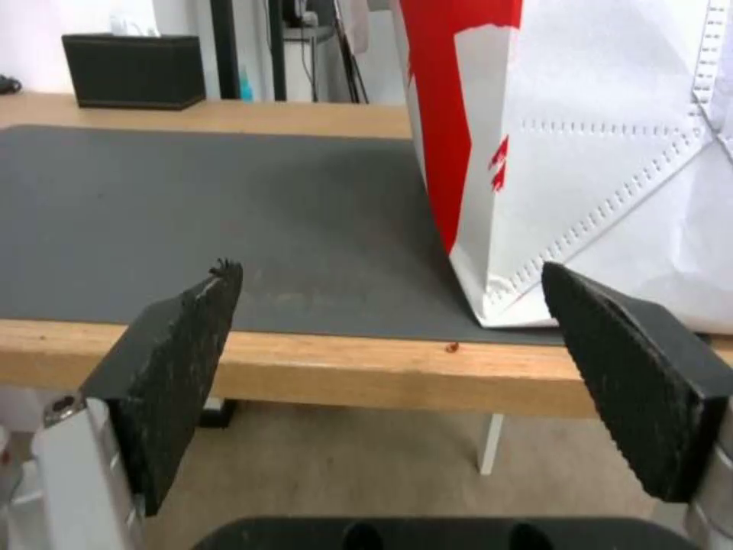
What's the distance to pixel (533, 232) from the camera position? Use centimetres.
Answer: It's 23.5 cm away.
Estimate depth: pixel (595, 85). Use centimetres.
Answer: Roughly 20.4 cm.
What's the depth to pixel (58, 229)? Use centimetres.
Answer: Roughly 34.7 cm from the viewpoint.
